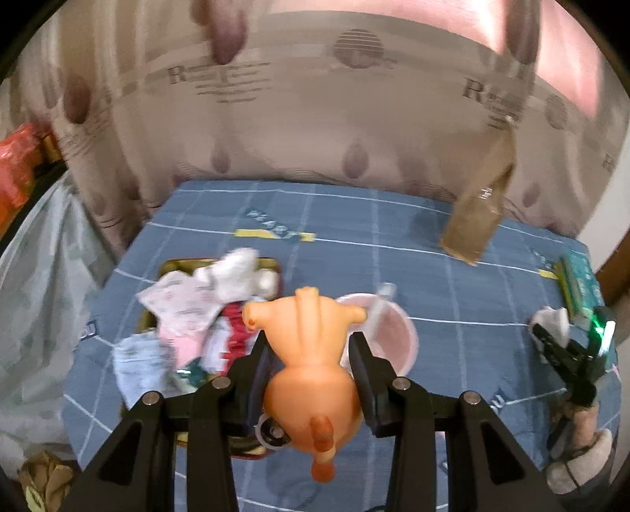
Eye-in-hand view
What distance separates the pale pink plastic cup at pixel (397, 335) from the camera? 22.5 cm
Give the 3D distance separating the pale pink plastic cup at pixel (397, 335) and the tray at pixel (271, 262). 17.6 cm
what is distance of the tray at pixel (271, 262) to the camera 30.5 cm
Estimate how far from the lens the orange rubber pig-shaped squeeze toy at pixel (307, 354) is. 9.6 cm
